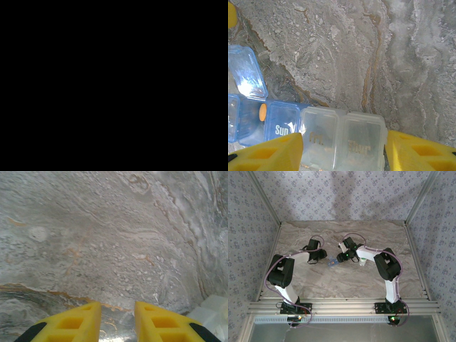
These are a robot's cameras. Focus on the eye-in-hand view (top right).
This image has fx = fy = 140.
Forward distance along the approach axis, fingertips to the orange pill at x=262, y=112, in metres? Approximately 0.027 metres
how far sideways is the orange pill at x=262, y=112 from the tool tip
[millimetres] 69 millimetres left
